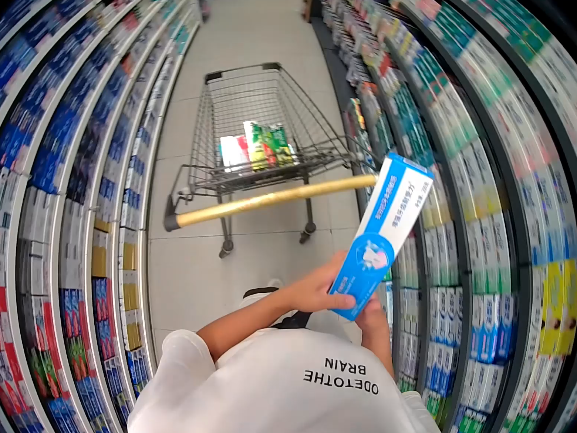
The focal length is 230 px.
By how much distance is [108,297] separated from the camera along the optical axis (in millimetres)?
849

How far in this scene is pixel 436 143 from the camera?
71.0 cm

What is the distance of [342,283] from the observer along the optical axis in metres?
0.280

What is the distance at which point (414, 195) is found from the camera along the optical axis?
193 mm

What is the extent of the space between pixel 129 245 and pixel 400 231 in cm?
137.0

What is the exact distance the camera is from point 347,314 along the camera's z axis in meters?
0.292

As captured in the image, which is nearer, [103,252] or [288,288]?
[288,288]

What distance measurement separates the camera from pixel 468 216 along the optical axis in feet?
1.910

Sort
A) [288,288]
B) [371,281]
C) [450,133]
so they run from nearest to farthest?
[371,281] < [288,288] < [450,133]

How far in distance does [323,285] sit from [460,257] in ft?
2.111

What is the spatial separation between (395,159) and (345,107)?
5.178 ft

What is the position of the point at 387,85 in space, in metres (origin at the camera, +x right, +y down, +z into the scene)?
(0.548, -0.728, 1.020)

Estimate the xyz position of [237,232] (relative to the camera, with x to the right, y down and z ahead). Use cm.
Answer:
(-31.2, 9.5, 136.1)

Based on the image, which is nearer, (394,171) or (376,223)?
(394,171)

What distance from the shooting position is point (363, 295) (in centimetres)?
27.0

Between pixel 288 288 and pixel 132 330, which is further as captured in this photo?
pixel 132 330

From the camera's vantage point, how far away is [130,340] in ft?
2.928

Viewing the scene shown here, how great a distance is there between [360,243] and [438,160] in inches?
29.25

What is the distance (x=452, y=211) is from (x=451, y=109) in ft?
1.221

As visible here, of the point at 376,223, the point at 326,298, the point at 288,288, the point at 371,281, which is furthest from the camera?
the point at 288,288

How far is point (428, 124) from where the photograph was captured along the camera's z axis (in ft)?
2.421

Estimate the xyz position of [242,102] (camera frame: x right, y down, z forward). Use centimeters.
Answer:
(-24.5, -62.3, 110.5)

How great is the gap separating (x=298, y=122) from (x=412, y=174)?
2.793ft
